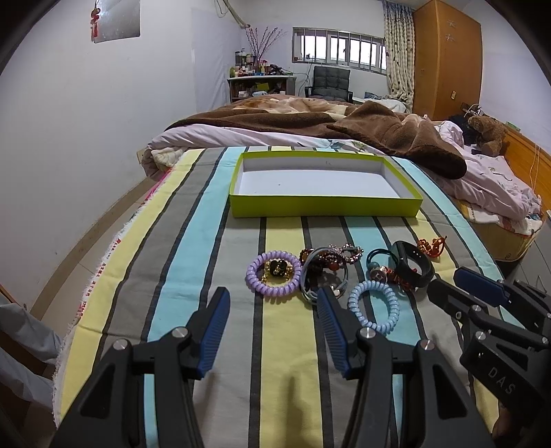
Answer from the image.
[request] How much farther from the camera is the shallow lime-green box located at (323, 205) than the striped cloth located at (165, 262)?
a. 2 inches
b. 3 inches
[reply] a. 2 inches
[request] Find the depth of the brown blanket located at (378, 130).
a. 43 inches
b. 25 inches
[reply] b. 25 inches
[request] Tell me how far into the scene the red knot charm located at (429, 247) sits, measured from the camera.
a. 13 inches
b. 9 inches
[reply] b. 9 inches
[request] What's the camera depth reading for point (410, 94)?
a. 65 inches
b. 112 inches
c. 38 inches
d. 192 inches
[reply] a. 65 inches
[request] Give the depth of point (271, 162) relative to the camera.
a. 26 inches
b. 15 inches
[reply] b. 15 inches
